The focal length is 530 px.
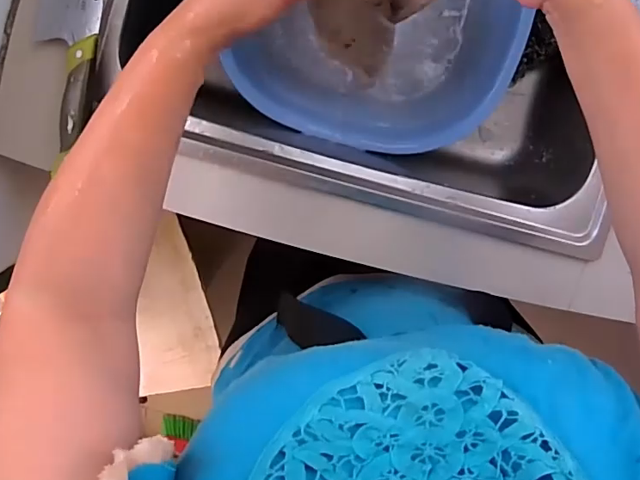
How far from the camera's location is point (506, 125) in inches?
24.27

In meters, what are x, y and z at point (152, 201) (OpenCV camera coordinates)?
(-0.112, -0.023, 0.340)

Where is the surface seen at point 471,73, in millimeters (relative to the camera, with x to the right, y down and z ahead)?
(162, -181, 536)

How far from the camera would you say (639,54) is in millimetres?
234

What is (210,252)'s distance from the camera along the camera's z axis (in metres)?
1.151

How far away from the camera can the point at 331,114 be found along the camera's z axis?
0.555m

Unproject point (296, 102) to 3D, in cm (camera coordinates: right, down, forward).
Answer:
(-2.8, -14.6, 55.7)

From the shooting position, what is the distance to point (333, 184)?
45.3cm

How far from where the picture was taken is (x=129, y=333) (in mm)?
332

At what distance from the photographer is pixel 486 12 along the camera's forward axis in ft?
1.764

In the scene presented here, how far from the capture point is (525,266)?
0.469 m

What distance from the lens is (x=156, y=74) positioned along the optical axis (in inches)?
12.05
